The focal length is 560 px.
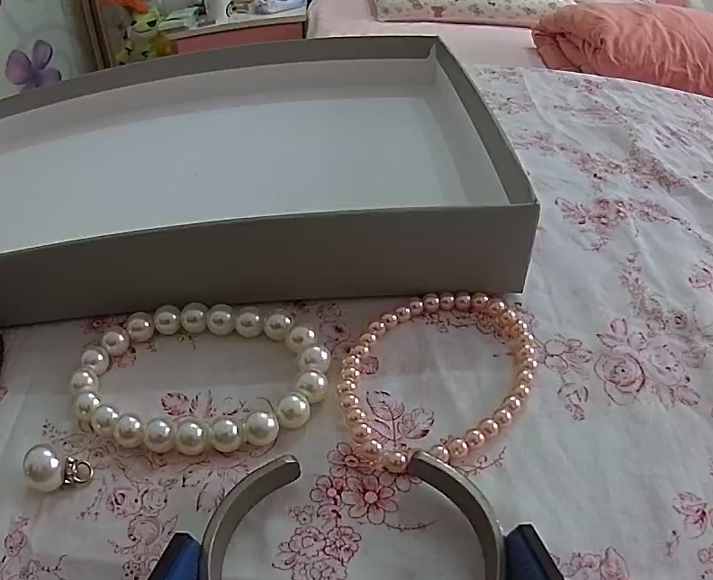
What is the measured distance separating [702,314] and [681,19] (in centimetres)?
118.2

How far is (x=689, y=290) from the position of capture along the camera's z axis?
0.185 meters

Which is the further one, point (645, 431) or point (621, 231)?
point (621, 231)

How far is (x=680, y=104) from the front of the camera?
0.352m

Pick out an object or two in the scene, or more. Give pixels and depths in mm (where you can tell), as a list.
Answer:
- peach pearl bracelet [446, 382]
- loose pearl pendant [50, 467]: 127 mm
- tray [176, 274]: 169 mm

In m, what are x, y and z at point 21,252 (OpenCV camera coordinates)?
(-0.108, -0.017, 0.158)

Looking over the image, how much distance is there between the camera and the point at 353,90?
0.321 metres

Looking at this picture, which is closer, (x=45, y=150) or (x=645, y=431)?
(x=645, y=431)

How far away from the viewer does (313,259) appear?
168 mm

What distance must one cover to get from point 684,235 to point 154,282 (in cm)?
21.2

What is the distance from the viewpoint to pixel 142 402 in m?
0.154

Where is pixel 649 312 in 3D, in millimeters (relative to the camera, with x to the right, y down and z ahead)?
(102, 4, 175)

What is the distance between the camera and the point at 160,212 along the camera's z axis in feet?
0.759

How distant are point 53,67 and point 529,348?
206.1 cm

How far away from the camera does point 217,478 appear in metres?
0.133

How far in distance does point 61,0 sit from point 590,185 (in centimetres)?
215.0

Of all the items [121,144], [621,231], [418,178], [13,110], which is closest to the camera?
[621,231]

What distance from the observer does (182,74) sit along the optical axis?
32.4 centimetres
